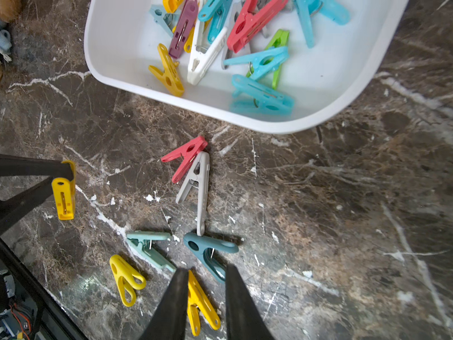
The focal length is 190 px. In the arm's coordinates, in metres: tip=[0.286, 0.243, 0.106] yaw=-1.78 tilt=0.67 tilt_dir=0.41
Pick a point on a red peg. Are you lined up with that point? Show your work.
Red peg: pixel (188, 151)
Going straight down, the gripper lands at: (248, 232)
Error right in the picture ≈ -0.061 m
Error up in the picture ≈ 0.074 m
Picture right, in the arm's axes = (cos(yaw), sin(yaw)) = (cos(-1.78), sin(-1.78)) = (-0.208, -0.978)
Picture up, in the arm's axes = (-sin(yaw), cos(yaw)) = (0.978, -0.208)
Move = error right · picture right + error up · picture up = -0.061 · (-0.208, -0.978) + 0.074 · (0.978, -0.208) = (0.085, 0.044) m
New position = tip + move = (0.286, 0.243) + (0.085, 0.044) = (0.371, 0.287) m
Length of the move = √(0.085² + 0.044²) = 0.096 m
Lined up (within 0.02 m)? 0.096 ≥ 0.02, so no
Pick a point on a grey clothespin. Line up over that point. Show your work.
Grey clothespin: pixel (198, 174)
Going straight down, the gripper lands at: (248, 232)
Error right in the picture ≈ -0.051 m
Error up in the picture ≈ 0.053 m
Picture right, in the arm's axes = (cos(yaw), sin(yaw)) = (cos(-1.78), sin(-1.78)) = (-0.208, -0.978)
Picture up, in the arm's axes = (-sin(yaw), cos(yaw)) = (0.978, -0.208)
Move = error right · picture right + error up · picture up = -0.051 · (-0.208, -0.978) + 0.053 · (0.978, -0.208) = (0.062, 0.039) m
New position = tip + move = (0.286, 0.243) + (0.062, 0.039) = (0.348, 0.282) m
Length of the move = √(0.062² + 0.039²) = 0.073 m
Lined up before the move (within 0.02 m)? 0.073 ≥ 0.02, so no
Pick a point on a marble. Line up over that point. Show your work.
Marble: pixel (345, 202)
Going straight down, the gripper lands at: (248, 232)
Error right in the picture ≈ 0.076 m
Error up in the picture ≈ 0.031 m
Picture right, in the arm's axes = (cos(yaw), sin(yaw)) = (cos(-1.78), sin(-1.78)) = (-0.208, -0.978)
Picture up, in the arm's axes = (-sin(yaw), cos(yaw)) = (0.978, -0.208)
Move = error right · picture right + error up · picture up = 0.076 · (-0.208, -0.978) + 0.031 · (0.978, -0.208) = (0.015, -0.081) m
New position = tip + move = (0.286, 0.243) + (0.015, -0.081) = (0.301, 0.162) m
Length of the move = √(0.015² + (-0.081)²) = 0.082 m
Lined up before the move (within 0.02 m)? 0.082 ≥ 0.02, so no
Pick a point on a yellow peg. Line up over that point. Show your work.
Yellow peg: pixel (124, 272)
Going straight down, the gripper lands at: (248, 232)
Error right in the picture ≈ -0.145 m
Error up in the picture ≈ -0.056 m
Picture right, in the arm's axes = (cos(yaw), sin(yaw)) = (cos(-1.78), sin(-1.78)) = (-0.208, -0.978)
Picture up, in the arm's axes = (-sin(yaw), cos(yaw)) = (0.978, -0.208)
Move = error right · picture right + error up · picture up = -0.145 · (-0.208, -0.978) + (-0.056) · (0.978, -0.208) = (-0.025, 0.153) m
New position = tip + move = (0.286, 0.243) + (-0.025, 0.153) = (0.261, 0.396) m
Length of the move = √((-0.025)² + 0.153²) = 0.155 m
Lined up before the move (within 0.02 m)? 0.155 ≥ 0.02, so no
